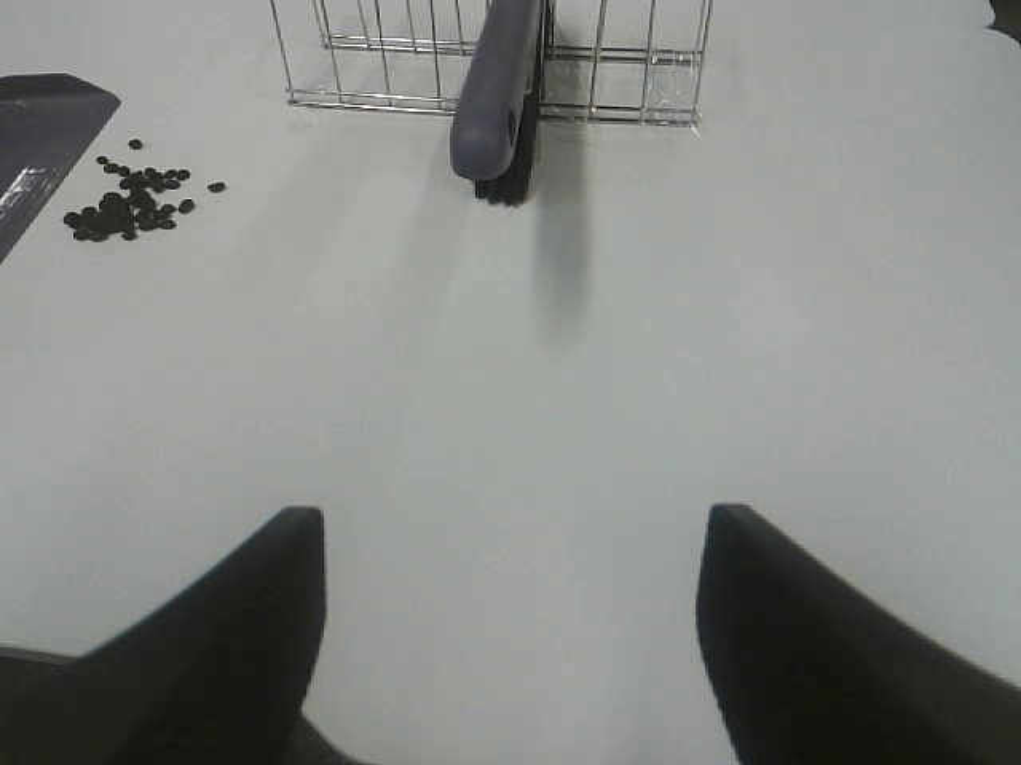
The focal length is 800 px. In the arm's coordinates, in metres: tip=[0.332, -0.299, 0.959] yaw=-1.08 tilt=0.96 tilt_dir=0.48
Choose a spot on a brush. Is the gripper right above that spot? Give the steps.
Brush: pixel (498, 96)
Spot straight below the gripper: below the image
Gap right in the image: about 0.001 m
Gap up in the image: about 0.251 m
Image right, in the arm's axes = (cos(yaw), sin(yaw)) = (cos(-1.08), sin(-1.08)) = (0.471, -0.882)
Image up, in the arm's axes = (-sin(yaw), cos(yaw)) = (0.882, 0.471)
Move = gap right * image right + gap up * image up = 0.001 * (0.471, -0.882) + 0.251 * (0.882, 0.471) = (0.222, 0.117) m
Target = tip + move = (0.332, -0.299) + (0.222, 0.117) = (0.554, -0.182) m
Length of the move = sqrt(0.222^2 + 0.117^2) = 0.251 m
Lined up (within 0.02 m)? 0.251 >= 0.02, so no
